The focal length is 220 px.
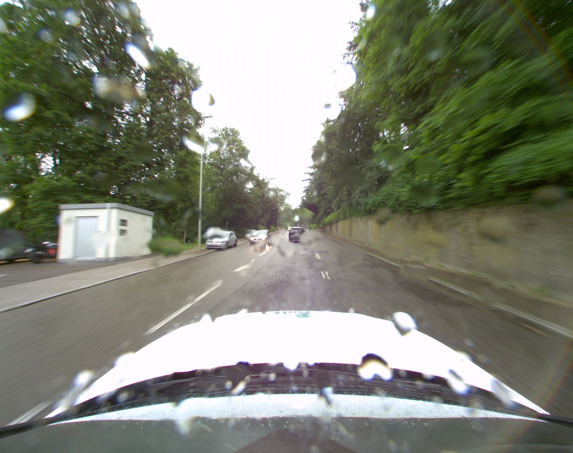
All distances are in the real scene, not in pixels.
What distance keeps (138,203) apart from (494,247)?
71.0 ft

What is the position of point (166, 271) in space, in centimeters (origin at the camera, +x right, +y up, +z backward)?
(-462, -172, -870)

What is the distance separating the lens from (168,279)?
7.04 meters

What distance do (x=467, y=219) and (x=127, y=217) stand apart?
1575cm

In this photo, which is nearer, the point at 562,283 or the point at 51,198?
the point at 562,283

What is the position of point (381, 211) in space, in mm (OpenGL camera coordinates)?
(5224, 801, -12254)

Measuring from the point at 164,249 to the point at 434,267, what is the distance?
16457mm

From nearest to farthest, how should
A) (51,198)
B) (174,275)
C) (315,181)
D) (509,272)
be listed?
1. (509,272)
2. (174,275)
3. (51,198)
4. (315,181)

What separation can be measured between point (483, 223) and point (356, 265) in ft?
13.9

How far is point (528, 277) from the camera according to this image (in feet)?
15.4

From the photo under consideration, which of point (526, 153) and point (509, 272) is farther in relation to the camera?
point (509, 272)

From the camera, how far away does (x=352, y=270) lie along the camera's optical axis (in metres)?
7.80

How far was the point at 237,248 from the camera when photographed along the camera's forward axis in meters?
18.5

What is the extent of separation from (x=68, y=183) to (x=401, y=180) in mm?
21134

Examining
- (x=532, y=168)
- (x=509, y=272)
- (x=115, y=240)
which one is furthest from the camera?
(x=115, y=240)

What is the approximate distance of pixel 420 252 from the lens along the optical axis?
9195 millimetres

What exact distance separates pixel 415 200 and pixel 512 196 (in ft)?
11.1

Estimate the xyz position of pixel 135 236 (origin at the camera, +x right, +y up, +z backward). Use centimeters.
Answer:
(-897, -61, -1344)

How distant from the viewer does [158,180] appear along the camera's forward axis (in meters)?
18.6

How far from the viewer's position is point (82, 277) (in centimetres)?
802

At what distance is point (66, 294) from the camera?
20.0 feet

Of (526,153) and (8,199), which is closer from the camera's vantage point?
(526,153)

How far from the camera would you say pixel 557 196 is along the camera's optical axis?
4200 millimetres
